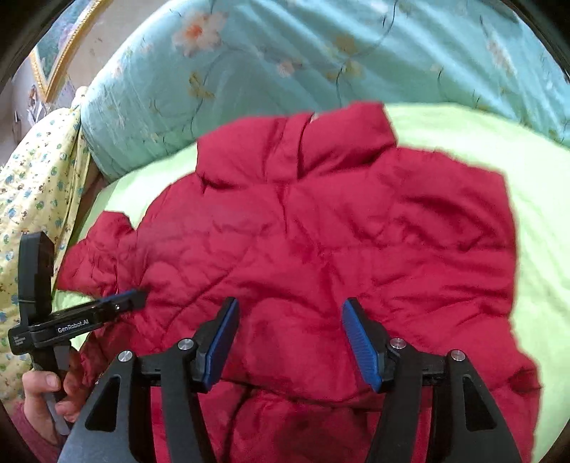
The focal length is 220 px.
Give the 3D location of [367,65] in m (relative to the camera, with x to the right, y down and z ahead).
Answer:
(0.123, -0.279, 0.241)

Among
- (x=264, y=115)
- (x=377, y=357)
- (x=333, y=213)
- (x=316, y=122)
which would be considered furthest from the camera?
(x=264, y=115)

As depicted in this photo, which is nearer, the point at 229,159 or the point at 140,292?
the point at 140,292

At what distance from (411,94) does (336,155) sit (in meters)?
0.216

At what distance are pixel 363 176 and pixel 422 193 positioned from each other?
53mm

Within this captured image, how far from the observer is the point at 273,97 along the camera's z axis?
0.318 metres

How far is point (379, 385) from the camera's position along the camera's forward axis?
0.060 metres

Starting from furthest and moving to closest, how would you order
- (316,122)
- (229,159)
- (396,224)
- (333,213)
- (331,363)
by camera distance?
(229,159) → (316,122) → (333,213) → (396,224) → (331,363)

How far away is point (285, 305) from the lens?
0.137 m

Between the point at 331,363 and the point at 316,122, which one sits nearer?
the point at 331,363

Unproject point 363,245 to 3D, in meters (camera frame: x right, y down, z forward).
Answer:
(0.053, 0.001, 0.151)

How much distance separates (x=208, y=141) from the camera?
28.0 centimetres

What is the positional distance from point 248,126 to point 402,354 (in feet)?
0.984

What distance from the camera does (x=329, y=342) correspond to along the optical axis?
120mm

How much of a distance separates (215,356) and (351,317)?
0.065 m

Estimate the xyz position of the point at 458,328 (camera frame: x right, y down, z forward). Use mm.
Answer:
(98, 49, 91)

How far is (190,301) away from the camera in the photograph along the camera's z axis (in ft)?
0.502

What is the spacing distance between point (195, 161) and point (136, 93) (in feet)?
0.786

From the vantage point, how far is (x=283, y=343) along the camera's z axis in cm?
12.2

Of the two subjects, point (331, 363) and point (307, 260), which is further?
point (307, 260)

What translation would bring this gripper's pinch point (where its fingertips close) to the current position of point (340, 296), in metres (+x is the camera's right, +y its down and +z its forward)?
(0.033, -0.002, 0.012)

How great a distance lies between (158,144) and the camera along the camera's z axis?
0.421 m

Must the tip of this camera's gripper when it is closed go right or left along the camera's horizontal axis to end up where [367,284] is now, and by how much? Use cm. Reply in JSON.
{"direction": "right", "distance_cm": 5.2}

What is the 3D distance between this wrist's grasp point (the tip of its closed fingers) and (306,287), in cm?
1.7

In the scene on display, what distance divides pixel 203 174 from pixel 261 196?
13.5cm

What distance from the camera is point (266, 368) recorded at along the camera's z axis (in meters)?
0.116

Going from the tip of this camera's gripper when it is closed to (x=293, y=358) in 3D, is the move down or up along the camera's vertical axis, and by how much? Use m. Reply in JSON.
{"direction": "down", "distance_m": 0.030}
